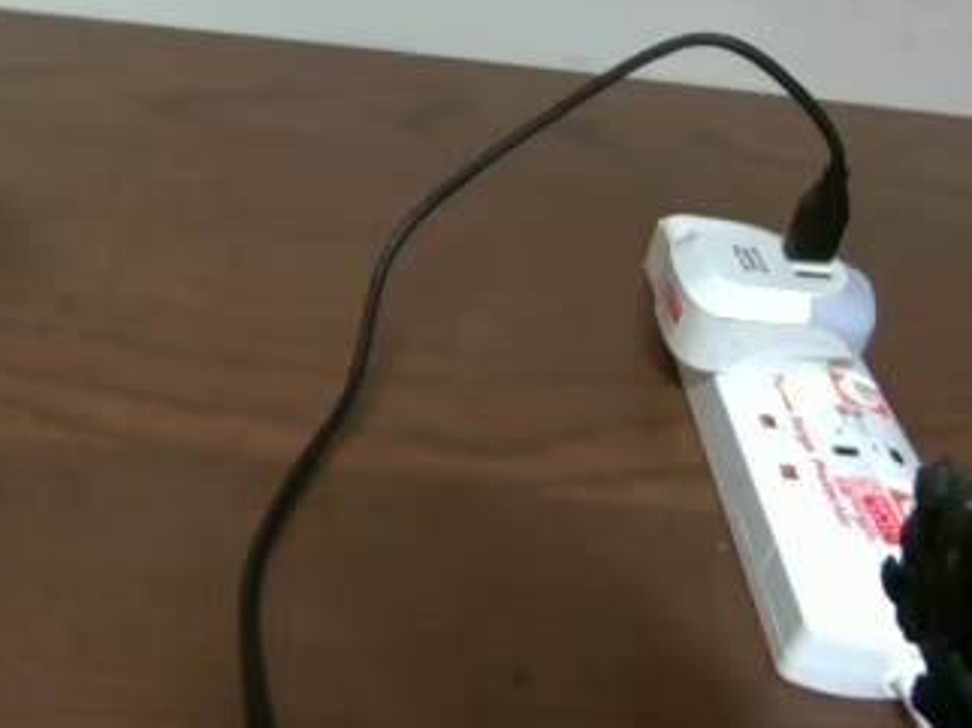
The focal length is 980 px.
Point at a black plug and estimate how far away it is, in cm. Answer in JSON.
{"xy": [819, 222], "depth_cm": 37.1}
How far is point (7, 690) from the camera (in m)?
0.244
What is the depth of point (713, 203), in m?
0.484
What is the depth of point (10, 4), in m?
0.595
